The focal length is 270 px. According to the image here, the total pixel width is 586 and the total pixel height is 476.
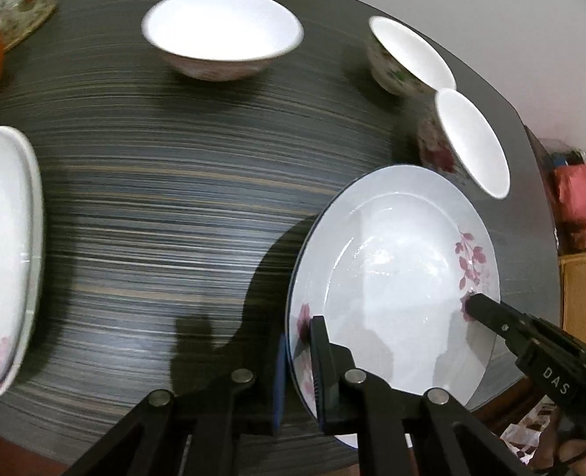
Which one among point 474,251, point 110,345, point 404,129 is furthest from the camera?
point 404,129

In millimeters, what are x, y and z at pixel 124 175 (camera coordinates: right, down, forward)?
(-104, -39, 141)

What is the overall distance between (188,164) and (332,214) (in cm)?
9.5

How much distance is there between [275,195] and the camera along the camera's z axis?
0.557ft

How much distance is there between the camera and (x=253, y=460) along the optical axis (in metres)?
0.127

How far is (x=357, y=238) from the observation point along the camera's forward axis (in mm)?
147

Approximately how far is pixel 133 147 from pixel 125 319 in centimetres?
10.6

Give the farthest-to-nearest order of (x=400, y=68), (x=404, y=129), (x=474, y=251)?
(x=404, y=129), (x=400, y=68), (x=474, y=251)

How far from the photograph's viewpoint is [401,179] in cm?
14.7

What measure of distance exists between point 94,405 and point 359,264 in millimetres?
183

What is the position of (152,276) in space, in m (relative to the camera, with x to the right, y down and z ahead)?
(-0.079, 0.021, 0.136)

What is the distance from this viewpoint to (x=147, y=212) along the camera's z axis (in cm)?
14.2

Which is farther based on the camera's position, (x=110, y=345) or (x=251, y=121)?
(x=251, y=121)

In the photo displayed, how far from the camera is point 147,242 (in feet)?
0.454

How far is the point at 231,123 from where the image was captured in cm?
17.1

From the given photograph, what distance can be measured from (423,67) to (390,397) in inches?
12.38

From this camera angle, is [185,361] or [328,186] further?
[328,186]

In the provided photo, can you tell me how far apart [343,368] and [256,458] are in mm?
115

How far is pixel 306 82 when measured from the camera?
0.201 m

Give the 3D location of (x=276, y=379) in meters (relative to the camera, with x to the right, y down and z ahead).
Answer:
(-0.005, 0.044, 0.076)

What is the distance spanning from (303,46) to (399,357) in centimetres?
27.5

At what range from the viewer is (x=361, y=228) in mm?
148

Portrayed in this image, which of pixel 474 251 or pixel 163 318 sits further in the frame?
pixel 474 251
